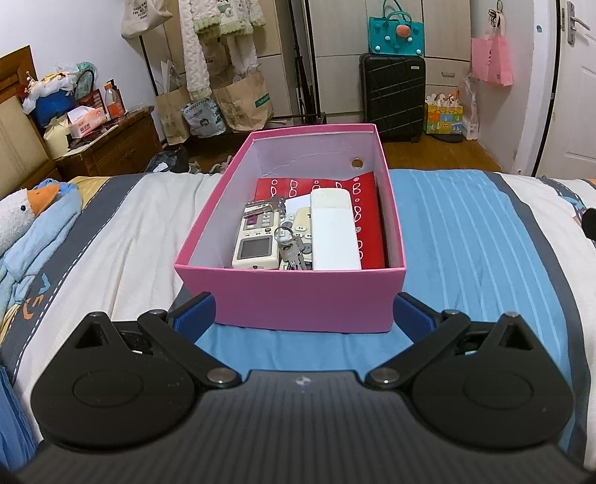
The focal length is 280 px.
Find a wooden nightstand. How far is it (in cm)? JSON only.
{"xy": [108, 149], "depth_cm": 80.4}
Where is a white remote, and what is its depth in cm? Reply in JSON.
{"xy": [333, 231], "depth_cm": 31.7}
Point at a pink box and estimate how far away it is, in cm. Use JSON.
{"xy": [298, 303], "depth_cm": 24.5}
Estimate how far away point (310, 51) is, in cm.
123.2
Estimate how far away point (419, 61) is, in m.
1.180
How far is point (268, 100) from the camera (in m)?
1.483
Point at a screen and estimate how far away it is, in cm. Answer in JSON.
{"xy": [257, 240], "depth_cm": 33.1}
